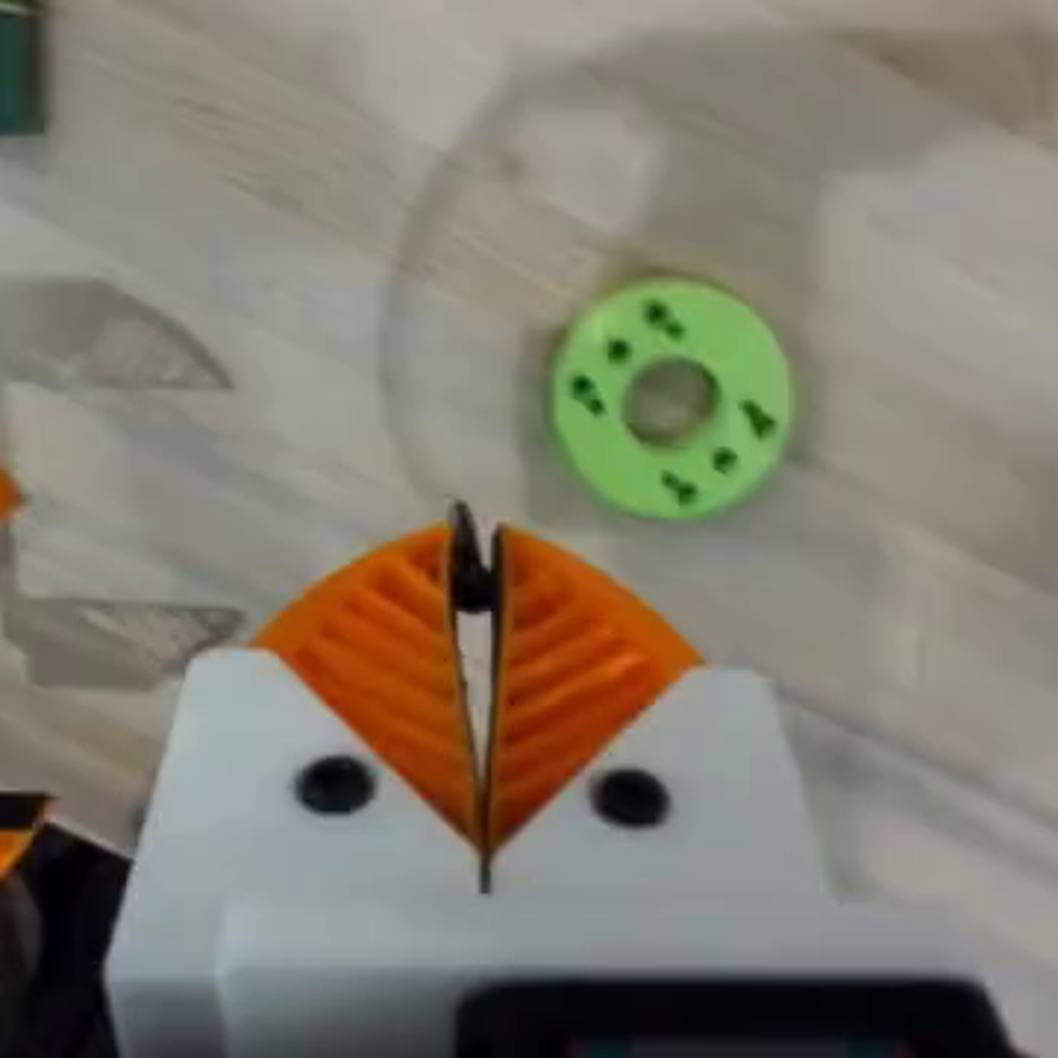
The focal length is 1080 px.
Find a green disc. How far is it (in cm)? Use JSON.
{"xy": [662, 324], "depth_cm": 39.4}
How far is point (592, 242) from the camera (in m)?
0.404
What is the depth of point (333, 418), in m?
0.436
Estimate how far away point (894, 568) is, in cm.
43.3
